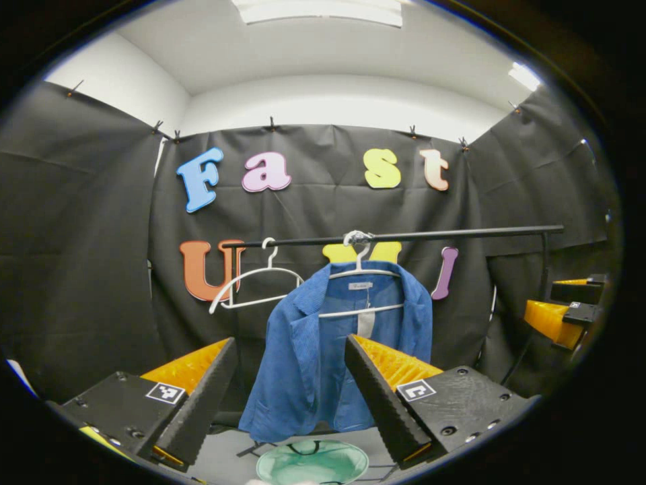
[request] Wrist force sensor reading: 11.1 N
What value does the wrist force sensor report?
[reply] The wrist force sensor reports 11.1 N.
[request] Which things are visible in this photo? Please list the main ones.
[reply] The photo shows a gripper, a garment on a hanger, another hanger, a rail, colourful letters, dark curtains and a pale-green container.
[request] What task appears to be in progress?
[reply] Handling clothing on a rack.
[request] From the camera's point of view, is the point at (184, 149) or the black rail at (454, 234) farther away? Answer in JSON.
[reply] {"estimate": "point at (184, 149)"}
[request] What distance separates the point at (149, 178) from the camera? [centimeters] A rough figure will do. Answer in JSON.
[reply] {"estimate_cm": 74}
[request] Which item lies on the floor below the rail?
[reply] A round pale-green container.
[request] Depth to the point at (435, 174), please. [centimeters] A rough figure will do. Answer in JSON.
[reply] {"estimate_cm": 91}
